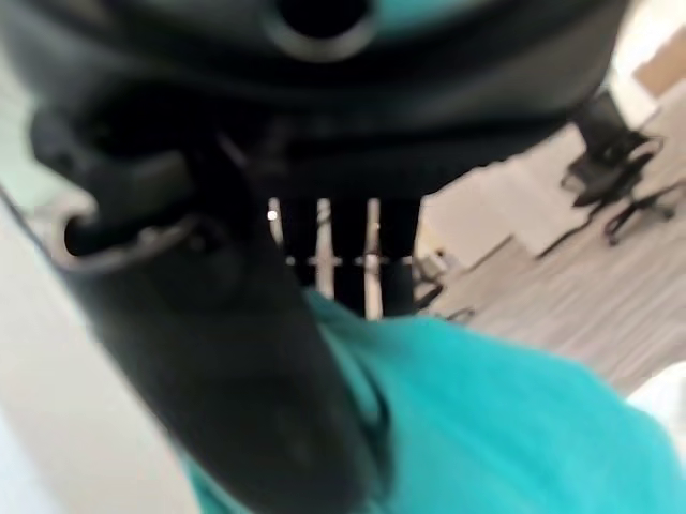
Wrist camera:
Depth estimate for pixel (x=323, y=200), please. In m, please.
Answer: 0.084 meters
Given pixel (x=548, y=384) and pixel (x=230, y=339), return the one closer to the camera.
Answer: pixel (x=230, y=339)
Depth reading at pixel (x=635, y=418)? In m, please.
Answer: 0.098 meters
What is the depth value of pixel (x=161, y=318)? In m, please.
Answer: 0.060 meters
Estimate how far from the lens pixel (x=255, y=481) is. In m, please.
Answer: 0.073 meters
I'd like the distance from the camera to pixel (x=463, y=463). In m, please.
Answer: 0.080 meters
I'm wondering how far pixel (x=463, y=463) is from pixel (x=635, y=418). In m, please.
Answer: 0.062 meters
Could you work out the distance between pixel (x=161, y=318) and pixel (x=323, y=200)? In m, please.
Answer: 0.046 meters
